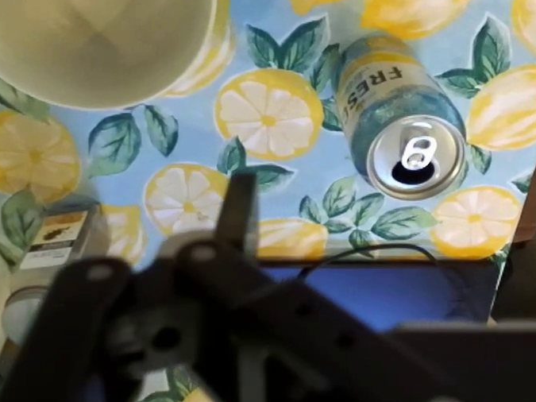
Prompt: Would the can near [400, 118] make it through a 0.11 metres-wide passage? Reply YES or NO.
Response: YES

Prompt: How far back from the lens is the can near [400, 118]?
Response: 0.300 metres

